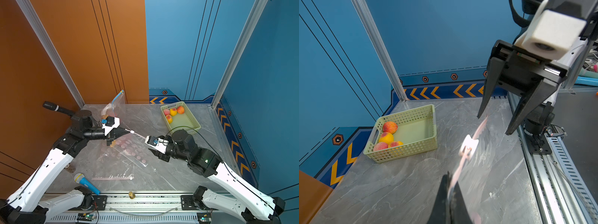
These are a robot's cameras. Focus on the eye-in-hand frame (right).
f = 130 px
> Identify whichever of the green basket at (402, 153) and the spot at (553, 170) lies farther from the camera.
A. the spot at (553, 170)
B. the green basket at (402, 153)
B
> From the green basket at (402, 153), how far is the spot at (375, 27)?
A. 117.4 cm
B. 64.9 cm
B
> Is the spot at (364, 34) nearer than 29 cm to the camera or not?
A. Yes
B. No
B
